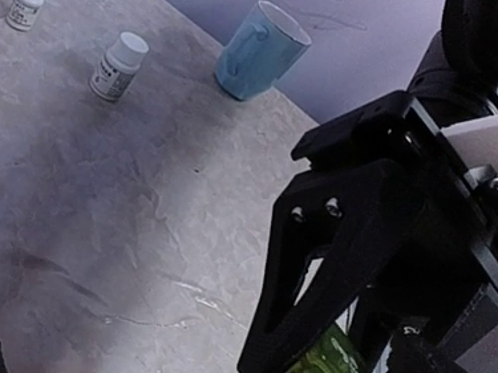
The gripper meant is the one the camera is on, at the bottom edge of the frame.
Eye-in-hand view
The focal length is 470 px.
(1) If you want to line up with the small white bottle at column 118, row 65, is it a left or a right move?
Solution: left
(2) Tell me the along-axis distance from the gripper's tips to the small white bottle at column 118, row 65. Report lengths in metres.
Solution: 0.332
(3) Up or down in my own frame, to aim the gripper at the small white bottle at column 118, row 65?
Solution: down
